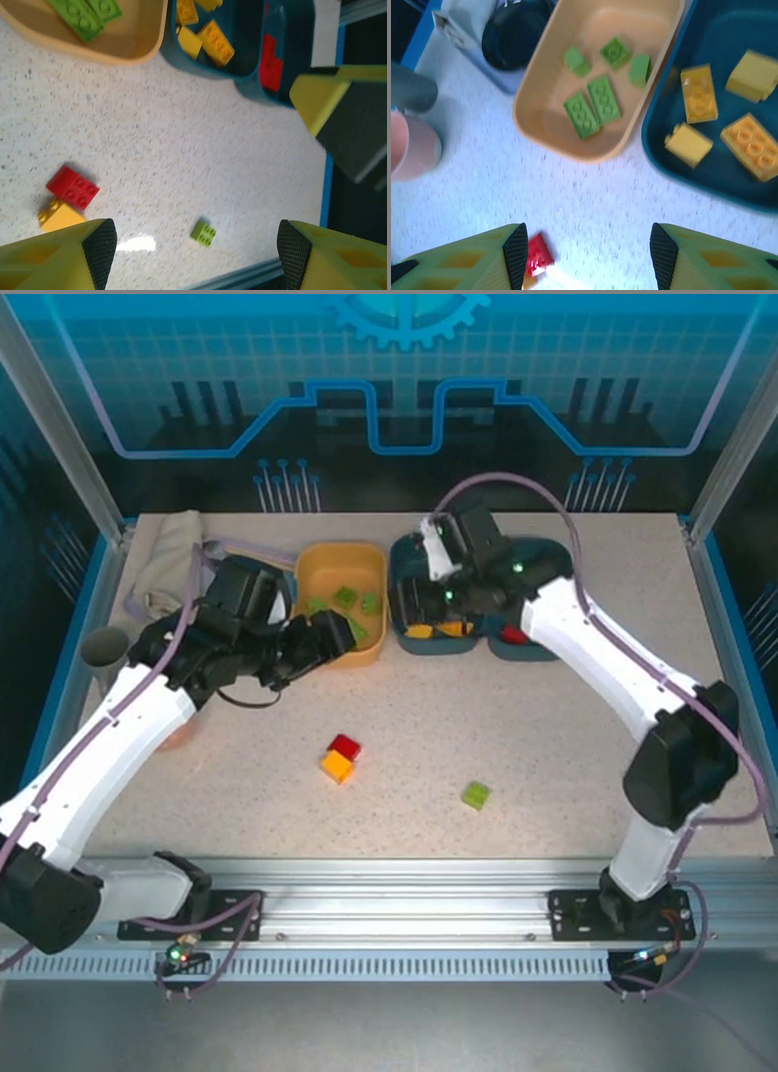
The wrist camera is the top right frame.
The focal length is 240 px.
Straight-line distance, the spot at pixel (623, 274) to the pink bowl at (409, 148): 359 mm.
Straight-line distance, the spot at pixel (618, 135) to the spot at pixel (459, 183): 287 mm.
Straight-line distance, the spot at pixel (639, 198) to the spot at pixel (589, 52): 224 mm.
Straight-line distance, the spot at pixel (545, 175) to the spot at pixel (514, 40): 242 mm.
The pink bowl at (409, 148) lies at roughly 358 mm from the camera.
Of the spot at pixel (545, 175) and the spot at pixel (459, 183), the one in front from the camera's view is the spot at pixel (545, 175).
